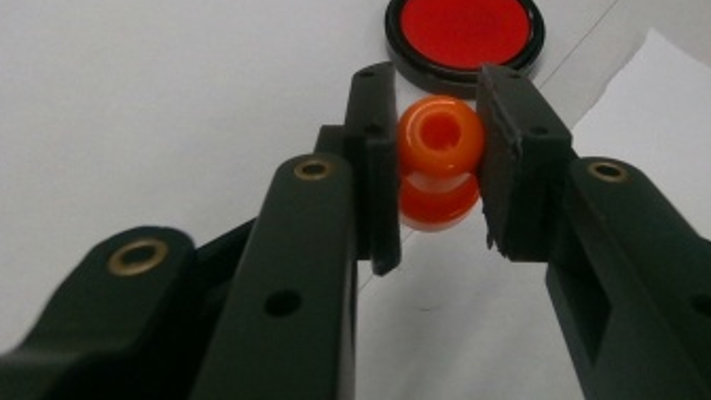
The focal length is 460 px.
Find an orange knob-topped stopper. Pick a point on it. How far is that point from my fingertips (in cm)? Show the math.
Where the fingertips would meet: at (424, 126), depth ~ 10.8 cm
Orange knob-topped stopper: at (439, 125), depth ~ 10.6 cm
Forward = object depth - fingertip depth = 10.6 - 10.8 = -0.2 cm
Right of the fingertips ~ 0.3 cm
Down from the fingertips ~ 0.0 cm
Distance = sqrt(forward**2 + right**2 + down**2) = sqrt((-0.2)**2 + 0.3**2 + 0.0**2) = 0.4 cm
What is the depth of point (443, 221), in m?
0.109
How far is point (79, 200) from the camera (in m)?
0.164
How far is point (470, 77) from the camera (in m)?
0.181
